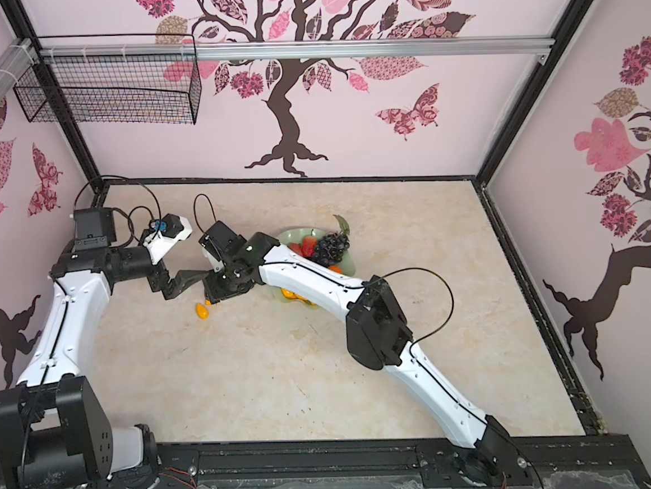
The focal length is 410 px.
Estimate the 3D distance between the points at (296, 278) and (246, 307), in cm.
34.3
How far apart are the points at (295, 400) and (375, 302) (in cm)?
31.8
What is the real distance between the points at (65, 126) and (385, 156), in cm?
90.2
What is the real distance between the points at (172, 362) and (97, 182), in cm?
62.1
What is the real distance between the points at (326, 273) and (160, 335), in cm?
47.3
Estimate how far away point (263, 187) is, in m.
1.252
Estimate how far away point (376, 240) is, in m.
1.100
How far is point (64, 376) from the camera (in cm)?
43.1
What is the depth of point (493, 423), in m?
0.674
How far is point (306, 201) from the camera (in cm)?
119.1
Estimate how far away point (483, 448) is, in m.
0.650
